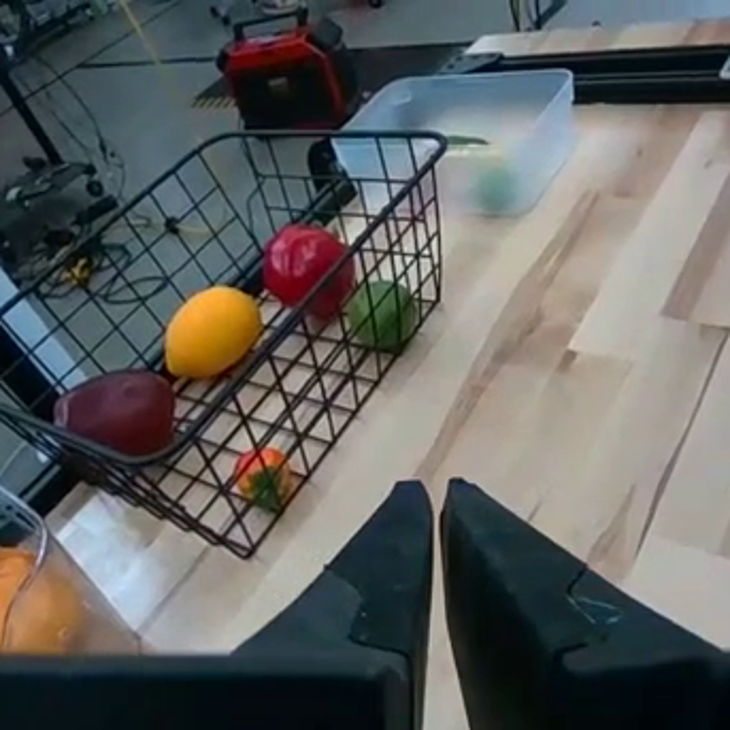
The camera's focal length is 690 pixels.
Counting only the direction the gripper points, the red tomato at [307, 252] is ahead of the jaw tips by 16.0 in.
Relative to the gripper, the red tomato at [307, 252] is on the left.
